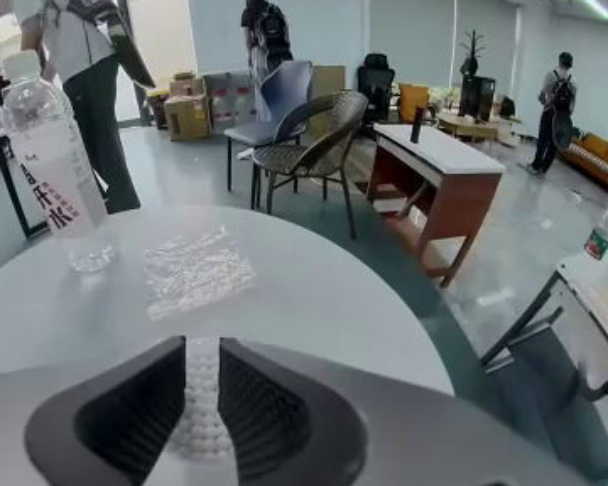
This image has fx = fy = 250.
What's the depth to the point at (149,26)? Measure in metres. 2.422 metres
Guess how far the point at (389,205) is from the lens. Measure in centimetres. 213.7 centimetres
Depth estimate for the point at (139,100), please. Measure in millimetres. 2991 millimetres
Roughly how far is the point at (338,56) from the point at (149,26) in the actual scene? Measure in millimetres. 2808 millimetres
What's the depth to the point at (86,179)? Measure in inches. 6.7 inches
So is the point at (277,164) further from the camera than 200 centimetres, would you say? no
